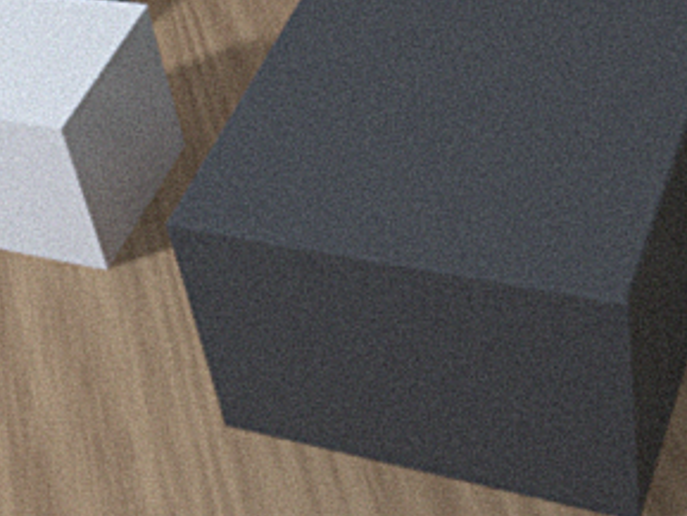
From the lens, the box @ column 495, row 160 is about 15.1 inches away.
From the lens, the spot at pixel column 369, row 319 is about 15.1 inches away.
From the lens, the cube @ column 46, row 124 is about 17.7 inches away.
